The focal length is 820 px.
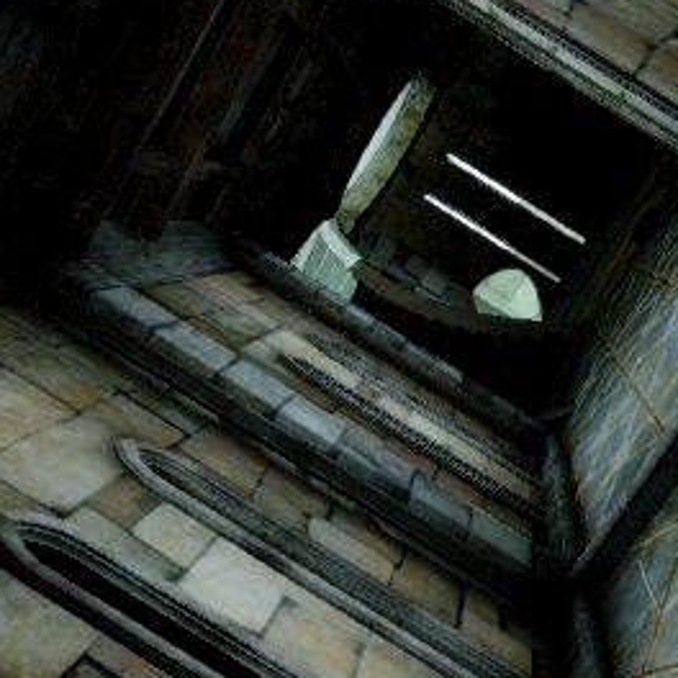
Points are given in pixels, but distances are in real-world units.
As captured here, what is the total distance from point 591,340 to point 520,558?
18.6ft

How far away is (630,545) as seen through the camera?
480 cm

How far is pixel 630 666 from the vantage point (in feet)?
12.8

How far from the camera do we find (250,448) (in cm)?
489

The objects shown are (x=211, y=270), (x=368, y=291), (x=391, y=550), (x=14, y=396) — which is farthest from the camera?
(x=368, y=291)

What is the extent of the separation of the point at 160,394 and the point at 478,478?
2858 mm

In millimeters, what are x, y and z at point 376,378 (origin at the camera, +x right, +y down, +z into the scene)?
(386, 366, 7660)

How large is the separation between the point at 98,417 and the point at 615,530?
119 inches

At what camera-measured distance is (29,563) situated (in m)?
3.01

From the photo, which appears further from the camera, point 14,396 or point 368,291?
point 368,291

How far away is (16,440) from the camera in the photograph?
148 inches

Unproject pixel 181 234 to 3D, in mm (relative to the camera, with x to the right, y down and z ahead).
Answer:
(-1387, -954, 7769)

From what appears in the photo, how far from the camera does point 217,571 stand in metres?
3.61

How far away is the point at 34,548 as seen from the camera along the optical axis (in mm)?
3215

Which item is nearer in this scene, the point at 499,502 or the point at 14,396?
the point at 14,396

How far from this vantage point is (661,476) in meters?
4.74

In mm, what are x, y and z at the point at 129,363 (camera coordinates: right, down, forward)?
(-1185, 140, 5019)

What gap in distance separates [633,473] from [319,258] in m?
9.28

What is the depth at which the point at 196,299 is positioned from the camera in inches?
272

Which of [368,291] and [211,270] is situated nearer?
[211,270]

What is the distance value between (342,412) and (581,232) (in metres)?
11.5

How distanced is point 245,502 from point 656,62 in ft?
12.1

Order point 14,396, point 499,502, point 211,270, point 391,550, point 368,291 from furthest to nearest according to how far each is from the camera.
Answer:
point 368,291, point 211,270, point 499,502, point 391,550, point 14,396
